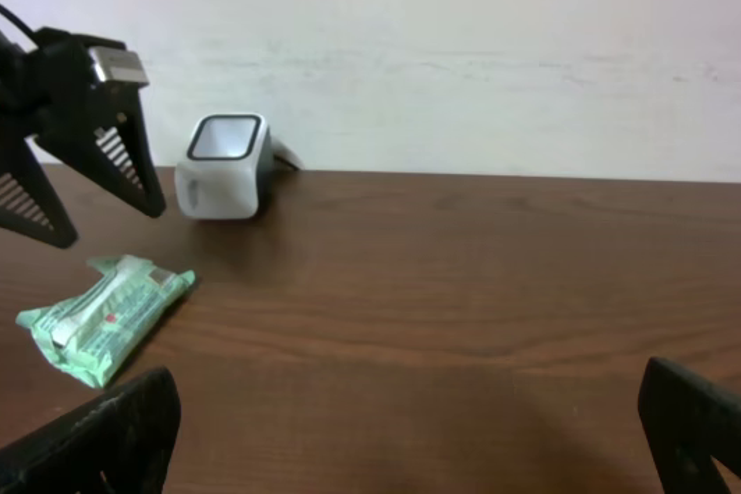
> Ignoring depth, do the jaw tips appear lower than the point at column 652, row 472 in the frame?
No.
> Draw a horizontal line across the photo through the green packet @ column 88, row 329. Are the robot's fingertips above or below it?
In the photo, the robot's fingertips are below the green packet @ column 88, row 329.
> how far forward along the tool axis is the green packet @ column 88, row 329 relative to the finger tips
17.2 cm more.
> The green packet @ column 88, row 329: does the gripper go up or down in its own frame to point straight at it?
Move the gripper down.
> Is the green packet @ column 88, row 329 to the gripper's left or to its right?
It's left for the green packet @ column 88, row 329.
